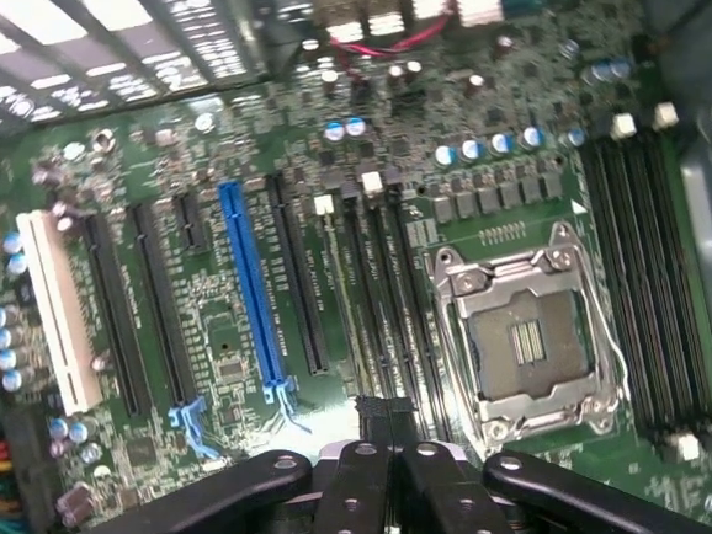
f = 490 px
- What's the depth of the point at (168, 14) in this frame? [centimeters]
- 14.7 centimeters
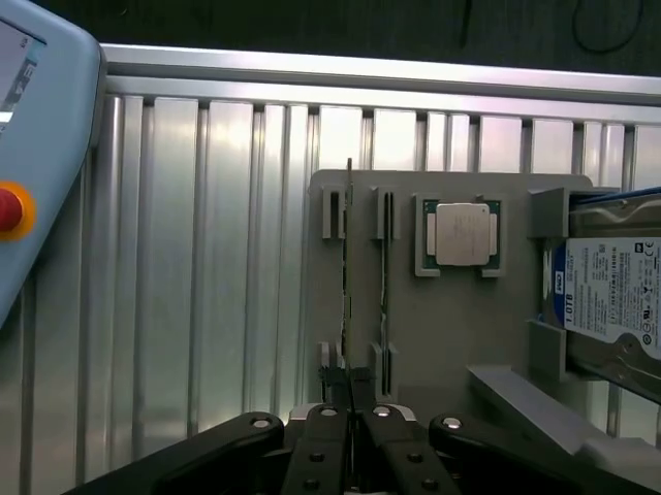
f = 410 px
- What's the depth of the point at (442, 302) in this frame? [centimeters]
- 29.3 centimeters
